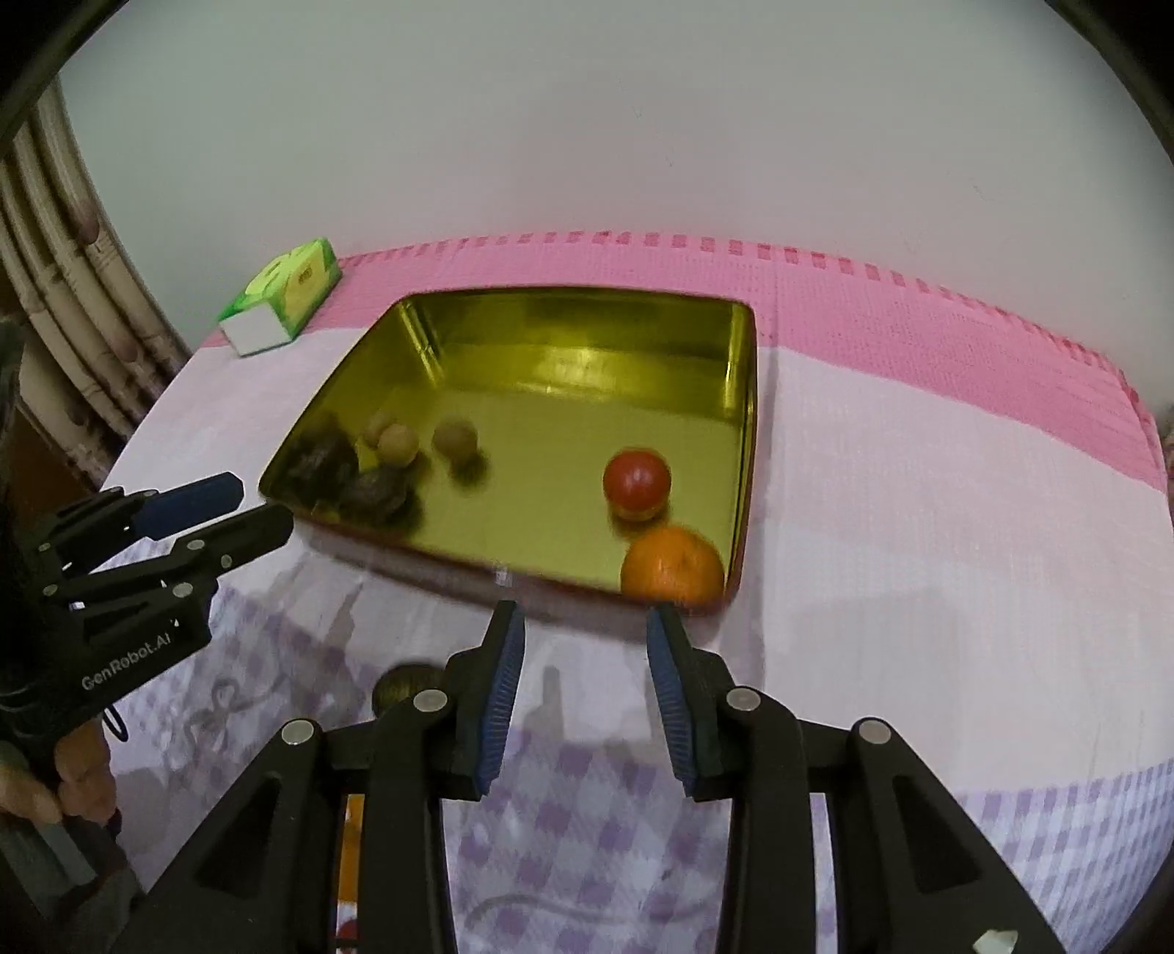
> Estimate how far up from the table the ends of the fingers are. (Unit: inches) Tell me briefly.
To bring its tips level with the table, the hand must descend 2.3 in.
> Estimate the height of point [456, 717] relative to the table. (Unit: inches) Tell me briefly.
Measured up from the table, point [456, 717] is at 4.2 in.
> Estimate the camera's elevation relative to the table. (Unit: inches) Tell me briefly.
The camera is 7.4 in above the table.
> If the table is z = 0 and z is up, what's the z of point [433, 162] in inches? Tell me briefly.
Measured up from the table, point [433, 162] is at 3.9 in.
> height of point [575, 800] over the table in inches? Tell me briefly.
Relative to the table, the height of point [575, 800] is 0.0 in.
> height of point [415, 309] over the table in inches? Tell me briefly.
Measured up from the table, point [415, 309] is at 1.5 in.
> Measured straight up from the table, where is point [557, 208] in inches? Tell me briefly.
Measured up from the table, point [557, 208] is at 1.1 in.
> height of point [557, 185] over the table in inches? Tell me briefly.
Measured up from the table, point [557, 185] is at 2.1 in.
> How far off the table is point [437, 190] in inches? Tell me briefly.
Point [437, 190] is 2.5 in above the table.
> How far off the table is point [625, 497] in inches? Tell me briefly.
Measured up from the table, point [625, 497] is at 0.8 in.
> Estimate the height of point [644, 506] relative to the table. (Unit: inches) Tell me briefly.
Measured up from the table, point [644, 506] is at 0.7 in.
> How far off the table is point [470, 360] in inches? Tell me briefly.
Measured up from the table, point [470, 360] is at 0.0 in.
